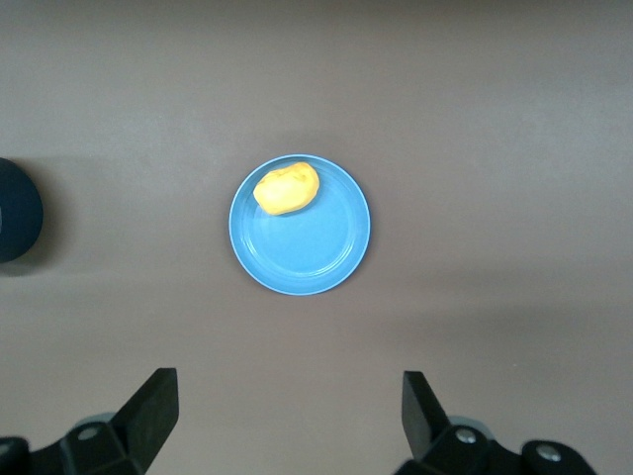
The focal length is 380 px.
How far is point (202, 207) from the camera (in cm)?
56.4
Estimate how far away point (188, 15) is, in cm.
53.8
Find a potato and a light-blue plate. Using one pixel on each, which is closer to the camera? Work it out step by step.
Potato: pixel (287, 190), depth ≈ 50.7 cm
Light-blue plate: pixel (300, 252), depth ≈ 56.0 cm
Compare the depths: 50.7 < 56.0
Answer: potato
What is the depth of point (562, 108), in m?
0.533
